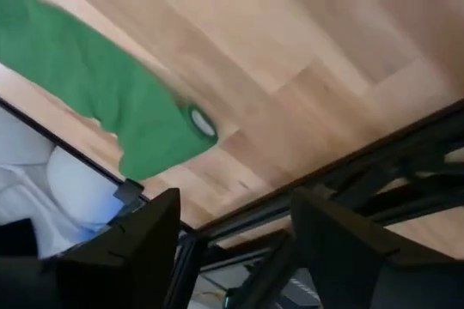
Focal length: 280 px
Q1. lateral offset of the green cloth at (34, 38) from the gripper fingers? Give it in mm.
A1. Roughly 173 millimetres to the left.

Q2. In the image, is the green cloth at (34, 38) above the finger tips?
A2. Yes.

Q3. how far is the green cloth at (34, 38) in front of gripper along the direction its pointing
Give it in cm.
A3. Close to 17.4 centimetres.

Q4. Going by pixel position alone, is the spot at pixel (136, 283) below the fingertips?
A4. Yes.

